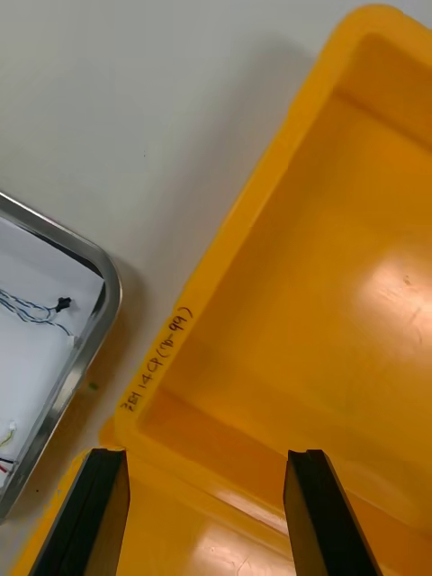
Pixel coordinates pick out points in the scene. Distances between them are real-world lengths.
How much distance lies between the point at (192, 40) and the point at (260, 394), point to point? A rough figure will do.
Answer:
approx 11 inches
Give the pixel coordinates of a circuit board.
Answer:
I don't see a circuit board.
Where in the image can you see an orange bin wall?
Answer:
(224, 296)
